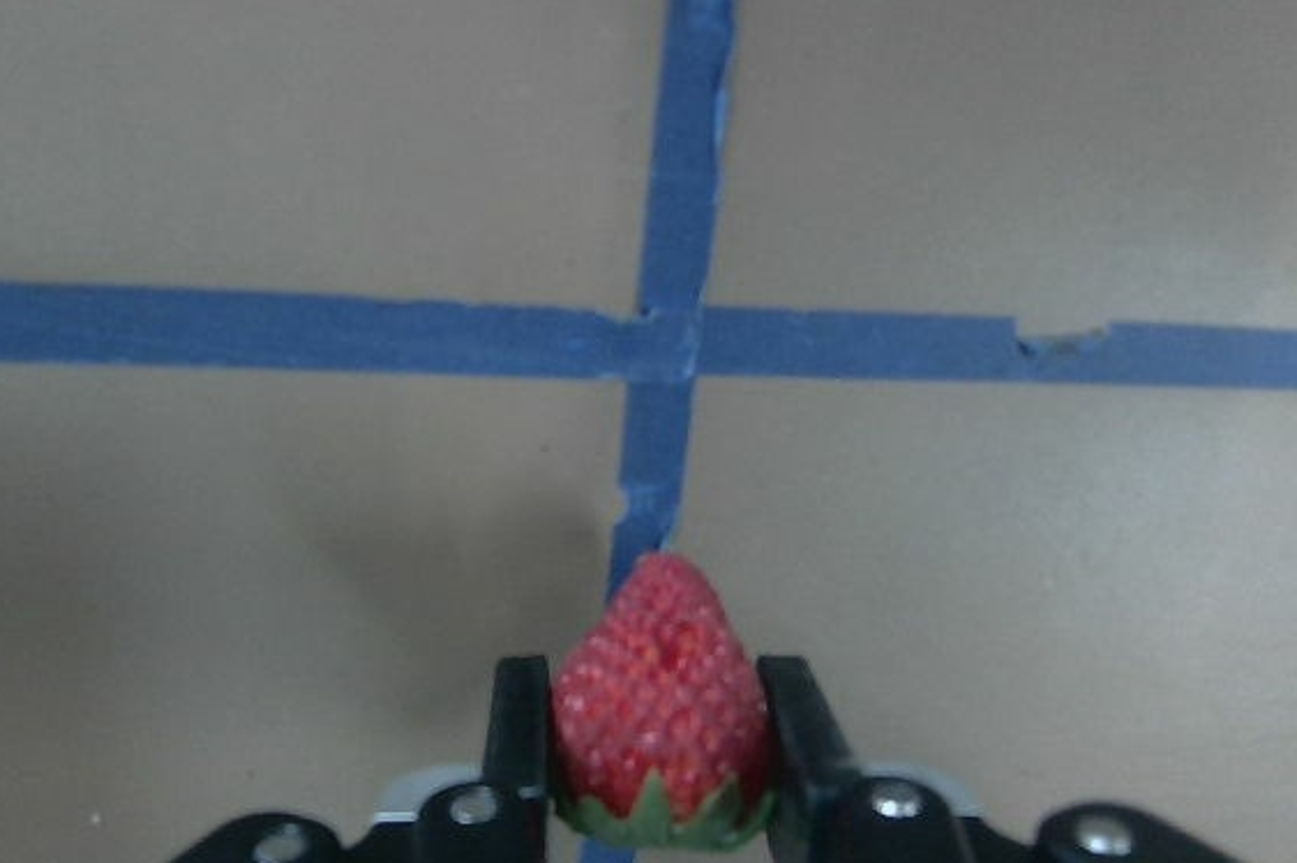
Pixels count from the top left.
In reality, the strawberry is 27 millimetres wide.
The true length of the strawberry, not its pixel size, is 40 millimetres.
The photo places the strawberry at a depth of 135 millimetres.
